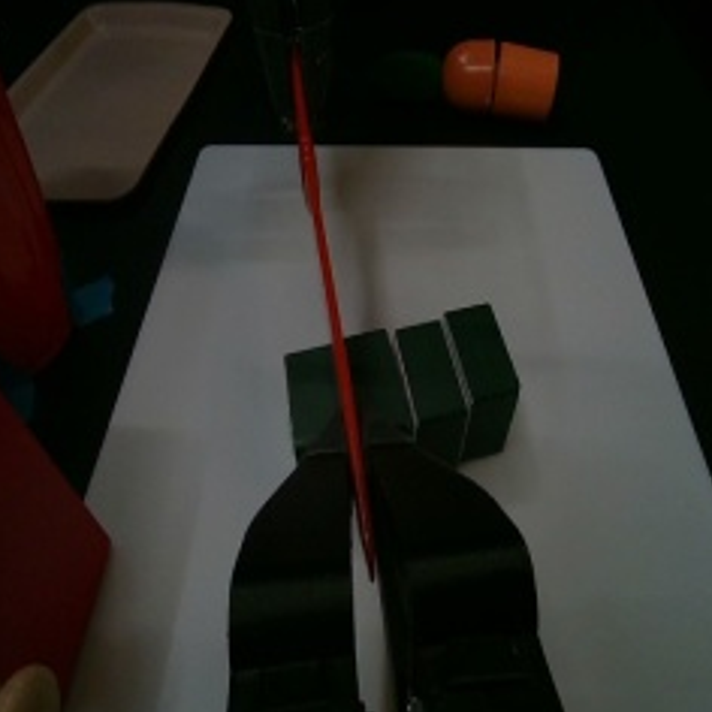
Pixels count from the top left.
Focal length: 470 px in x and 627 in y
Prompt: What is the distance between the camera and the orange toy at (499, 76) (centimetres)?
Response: 28.8cm.

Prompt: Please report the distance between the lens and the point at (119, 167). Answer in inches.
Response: 11.6in.

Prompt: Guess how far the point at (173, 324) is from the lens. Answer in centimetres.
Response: 23.1cm.

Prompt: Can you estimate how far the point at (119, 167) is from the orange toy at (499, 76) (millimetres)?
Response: 243mm.

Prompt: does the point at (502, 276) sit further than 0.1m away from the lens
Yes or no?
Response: Yes.

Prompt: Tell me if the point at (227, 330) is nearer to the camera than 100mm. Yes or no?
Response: No.

